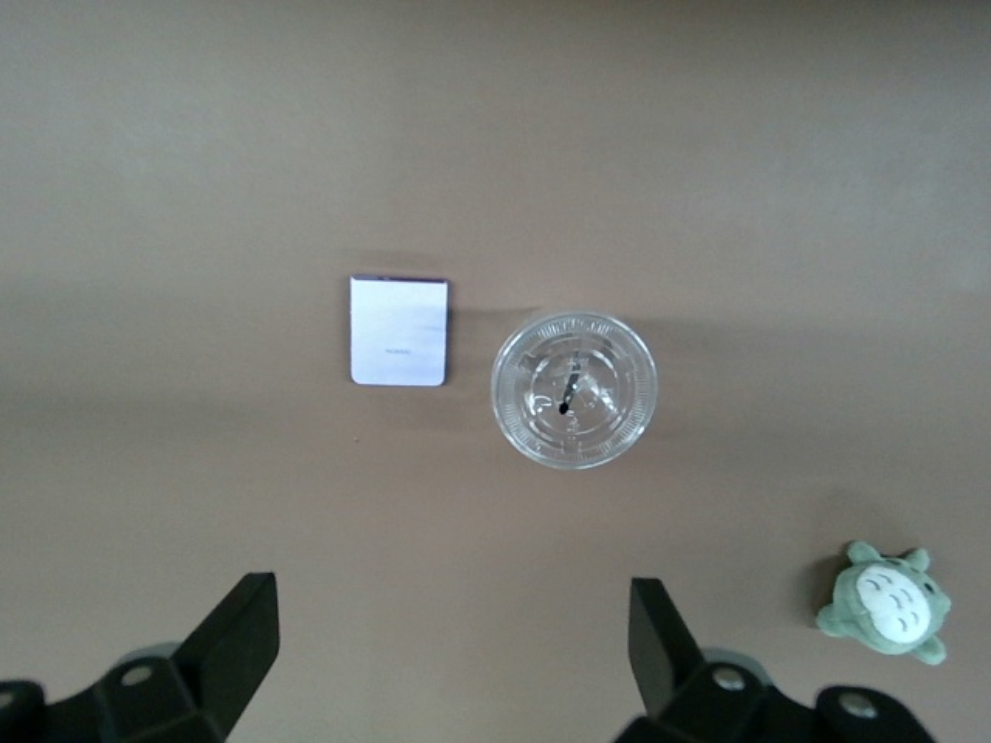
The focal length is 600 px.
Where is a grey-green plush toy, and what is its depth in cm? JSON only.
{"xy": [886, 602], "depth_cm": 50.7}
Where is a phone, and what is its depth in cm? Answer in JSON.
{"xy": [400, 332], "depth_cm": 48.3}
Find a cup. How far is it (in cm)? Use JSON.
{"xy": [575, 390], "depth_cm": 36.2}
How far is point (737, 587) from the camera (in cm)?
55.8
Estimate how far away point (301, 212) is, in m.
0.463
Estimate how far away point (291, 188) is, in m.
0.458
